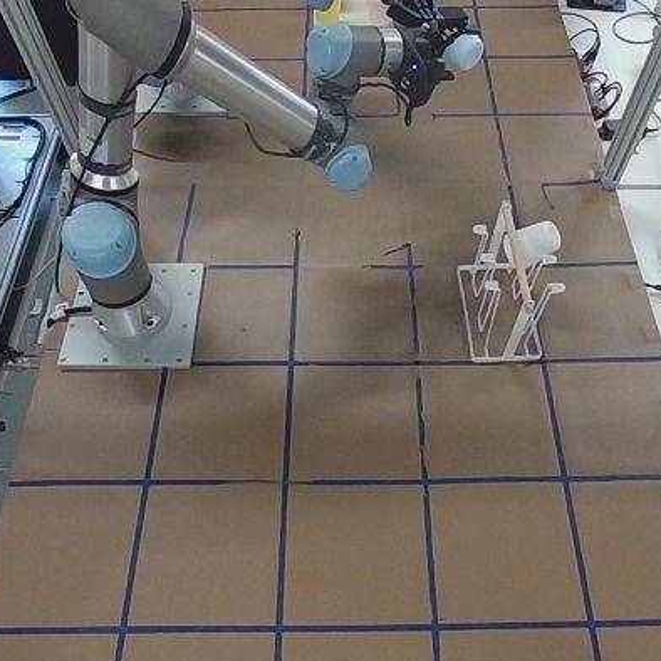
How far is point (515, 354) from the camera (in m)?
1.179
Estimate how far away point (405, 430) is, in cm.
111.2
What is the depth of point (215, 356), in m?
1.189
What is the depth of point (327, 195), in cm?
140.0
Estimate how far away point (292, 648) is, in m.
0.931
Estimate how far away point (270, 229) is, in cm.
135.0
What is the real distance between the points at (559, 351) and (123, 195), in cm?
85.1
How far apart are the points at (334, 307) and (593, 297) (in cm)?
52.1
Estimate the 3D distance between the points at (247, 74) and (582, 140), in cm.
96.3
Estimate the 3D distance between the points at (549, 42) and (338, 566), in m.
1.528
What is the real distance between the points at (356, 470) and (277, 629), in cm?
28.8
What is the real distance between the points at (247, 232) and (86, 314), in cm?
37.9
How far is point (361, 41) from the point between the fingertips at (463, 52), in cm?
26.1
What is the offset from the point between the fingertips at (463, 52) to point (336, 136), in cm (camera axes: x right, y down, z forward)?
-23.1, 22.9, -18.0
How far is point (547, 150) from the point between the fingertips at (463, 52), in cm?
41.9
